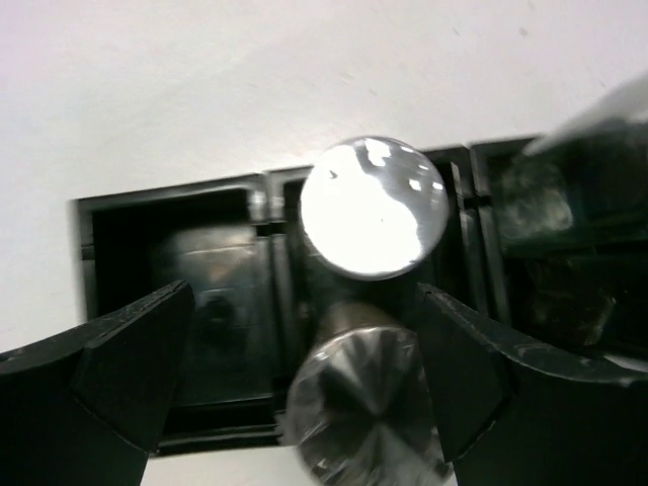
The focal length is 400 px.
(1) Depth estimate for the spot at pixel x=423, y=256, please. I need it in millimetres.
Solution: Roughly 153 mm from the viewpoint.
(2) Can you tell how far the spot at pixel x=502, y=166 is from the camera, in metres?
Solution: That's 0.226 m.
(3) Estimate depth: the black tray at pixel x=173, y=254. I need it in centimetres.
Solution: The black tray at pixel x=173, y=254 sits about 31.5 cm away.
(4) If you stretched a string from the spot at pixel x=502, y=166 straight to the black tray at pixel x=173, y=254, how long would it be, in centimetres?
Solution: About 24.3 cm apart.
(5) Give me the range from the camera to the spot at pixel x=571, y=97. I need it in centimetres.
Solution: The depth is 30.3 cm.
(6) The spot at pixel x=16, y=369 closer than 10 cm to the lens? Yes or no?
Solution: yes
